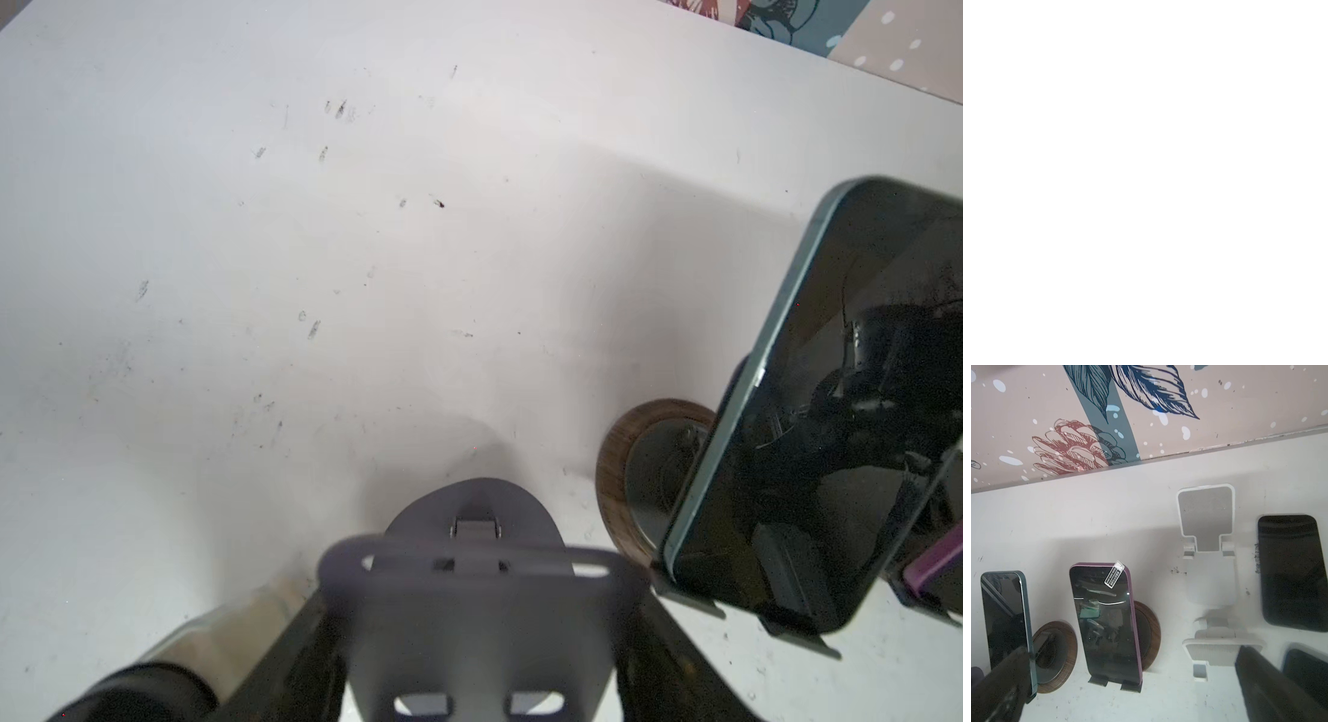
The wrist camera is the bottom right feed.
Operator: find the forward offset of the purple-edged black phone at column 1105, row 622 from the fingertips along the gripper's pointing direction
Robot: 4.4 in more.
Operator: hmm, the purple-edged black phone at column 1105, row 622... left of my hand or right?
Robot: Left, judging by the image.
